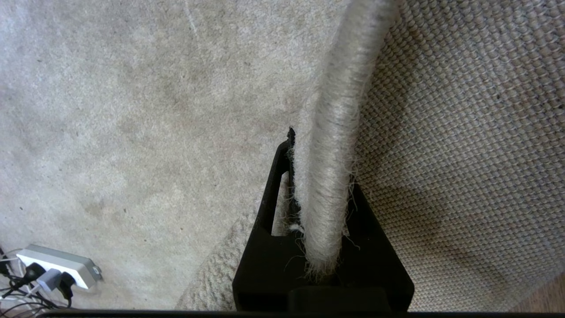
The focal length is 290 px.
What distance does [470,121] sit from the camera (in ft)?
0.640

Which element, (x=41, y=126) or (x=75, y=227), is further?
(x=75, y=227)

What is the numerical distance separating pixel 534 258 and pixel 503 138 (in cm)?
11.0

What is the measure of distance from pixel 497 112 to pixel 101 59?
0.357 metres

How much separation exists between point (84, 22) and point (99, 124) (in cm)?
11.5

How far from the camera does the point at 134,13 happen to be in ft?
0.851

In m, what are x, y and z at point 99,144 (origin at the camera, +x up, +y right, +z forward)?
(0.023, -0.238, 0.363)

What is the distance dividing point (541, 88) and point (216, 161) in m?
0.274

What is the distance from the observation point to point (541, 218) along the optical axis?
0.701 feet

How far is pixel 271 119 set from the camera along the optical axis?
0.264m

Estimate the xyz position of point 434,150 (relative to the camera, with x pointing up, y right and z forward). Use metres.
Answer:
(0.009, 0.105, 0.205)

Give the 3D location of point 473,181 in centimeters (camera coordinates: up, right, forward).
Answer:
(-1.4, 13.6, 20.9)

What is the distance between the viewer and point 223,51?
24.9cm

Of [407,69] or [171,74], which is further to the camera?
[171,74]

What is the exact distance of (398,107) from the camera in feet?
0.645

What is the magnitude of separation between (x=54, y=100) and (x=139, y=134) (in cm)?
12.8

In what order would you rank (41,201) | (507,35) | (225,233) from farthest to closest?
(41,201)
(225,233)
(507,35)

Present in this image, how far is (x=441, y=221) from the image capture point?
22.5 cm

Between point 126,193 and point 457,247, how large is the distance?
396 millimetres

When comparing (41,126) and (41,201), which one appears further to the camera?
(41,201)

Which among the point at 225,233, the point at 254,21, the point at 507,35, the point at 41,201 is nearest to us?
the point at 507,35

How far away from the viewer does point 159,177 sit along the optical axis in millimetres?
356

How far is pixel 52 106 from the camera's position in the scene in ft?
1.176
